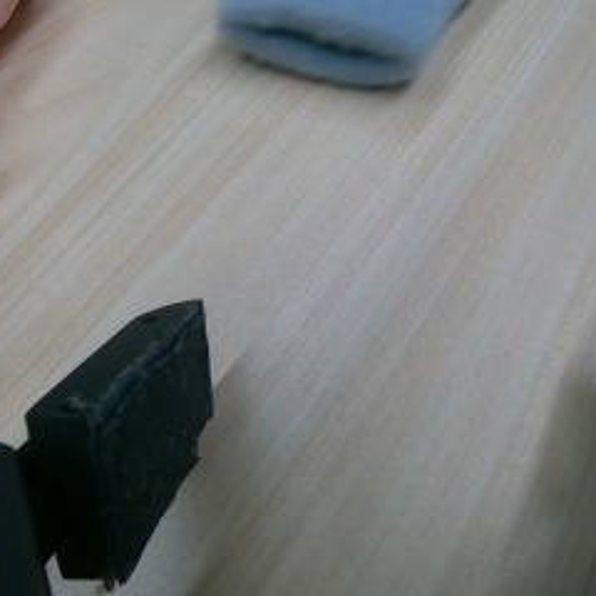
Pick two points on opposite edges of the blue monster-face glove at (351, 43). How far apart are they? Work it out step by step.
True size: about 5.5 cm
Edge pixels: (232, 43), (435, 43)
Apparent size = 435 - 232 = 203 px
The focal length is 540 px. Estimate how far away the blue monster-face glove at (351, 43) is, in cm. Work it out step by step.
Distance = focal length * true size / apparent size = 540 * 5.5 / 203 = 14.6 cm
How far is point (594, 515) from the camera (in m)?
0.095
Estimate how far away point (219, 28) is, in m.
0.150
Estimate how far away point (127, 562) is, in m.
0.065
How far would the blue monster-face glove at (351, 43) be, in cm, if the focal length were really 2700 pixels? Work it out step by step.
Distance = focal length * true size / apparent size = 2700 * 5.5 / 203 = 73.2 cm
